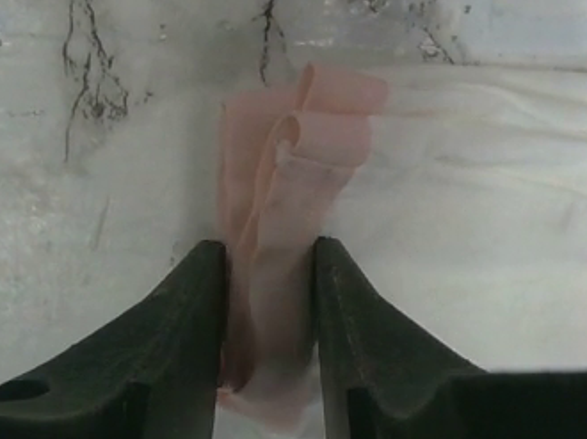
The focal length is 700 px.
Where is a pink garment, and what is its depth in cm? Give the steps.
Location: (296, 141)
Opposite edges: (226, 404), (315, 66)
Size in the image = √((315 − 226)² + (404 − 66)²) = 350 px
Physical size ≈ 7.6 cm
Depth = focal length × physical size / size in the image = 700 × 7.6 / 350 = 15.2 cm
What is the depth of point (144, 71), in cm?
14.6
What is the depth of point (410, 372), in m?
0.078
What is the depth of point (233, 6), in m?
0.146
